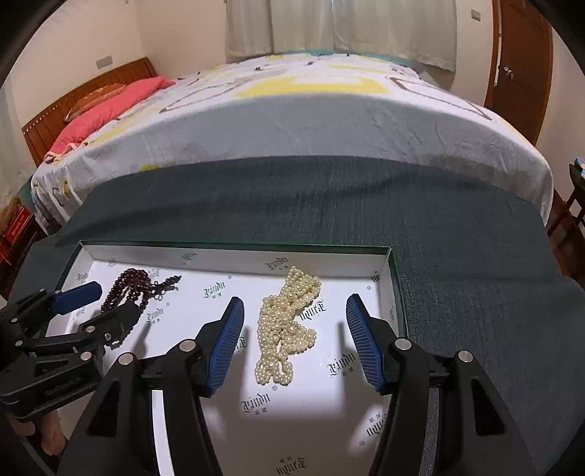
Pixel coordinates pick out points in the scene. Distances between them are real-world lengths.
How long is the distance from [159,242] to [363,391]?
0.188m

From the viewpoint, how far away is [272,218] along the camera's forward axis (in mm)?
230

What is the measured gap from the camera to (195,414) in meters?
0.045

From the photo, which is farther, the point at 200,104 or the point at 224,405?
the point at 200,104

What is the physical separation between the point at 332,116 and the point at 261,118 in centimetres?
10.4

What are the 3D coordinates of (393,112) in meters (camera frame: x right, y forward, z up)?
(0.134, 0.247, 0.182)

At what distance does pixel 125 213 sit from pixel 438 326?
0.408 m

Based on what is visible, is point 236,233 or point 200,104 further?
point 200,104

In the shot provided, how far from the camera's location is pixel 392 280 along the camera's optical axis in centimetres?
12.9

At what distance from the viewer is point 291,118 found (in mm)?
285

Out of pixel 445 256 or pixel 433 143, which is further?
pixel 433 143

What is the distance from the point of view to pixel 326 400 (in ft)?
0.365

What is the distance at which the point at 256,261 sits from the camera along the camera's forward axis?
160 mm

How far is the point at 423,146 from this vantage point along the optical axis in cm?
26.2

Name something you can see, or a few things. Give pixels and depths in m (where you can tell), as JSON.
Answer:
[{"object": "red beads", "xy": [128, 286], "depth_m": 0.164}, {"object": "cream pearl necklace", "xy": [287, 326]}, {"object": "bed", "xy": [310, 117], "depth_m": 0.279}, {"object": "dark green-grey cloth", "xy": [438, 256], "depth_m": 0.176}]

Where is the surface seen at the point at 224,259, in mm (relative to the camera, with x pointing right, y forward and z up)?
(-54, 163, -11)

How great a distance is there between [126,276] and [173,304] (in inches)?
2.54

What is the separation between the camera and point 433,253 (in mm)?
179
